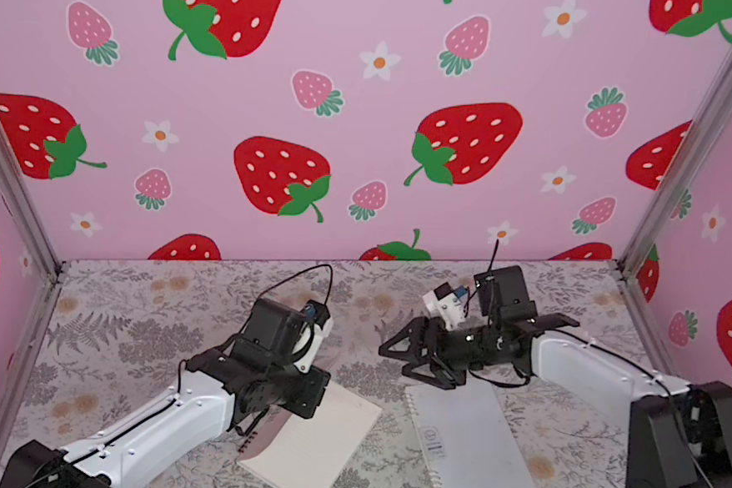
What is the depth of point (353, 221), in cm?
119.7
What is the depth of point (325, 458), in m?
0.956
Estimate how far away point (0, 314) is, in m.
1.200
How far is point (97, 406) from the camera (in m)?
1.034
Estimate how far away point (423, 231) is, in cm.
121.6
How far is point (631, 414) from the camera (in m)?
0.529
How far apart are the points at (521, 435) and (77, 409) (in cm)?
73.8
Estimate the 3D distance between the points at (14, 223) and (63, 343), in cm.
25.0
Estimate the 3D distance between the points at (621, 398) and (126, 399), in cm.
76.9
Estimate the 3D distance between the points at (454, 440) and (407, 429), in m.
0.078
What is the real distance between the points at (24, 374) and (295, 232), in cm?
57.3
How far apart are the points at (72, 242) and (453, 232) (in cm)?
76.3
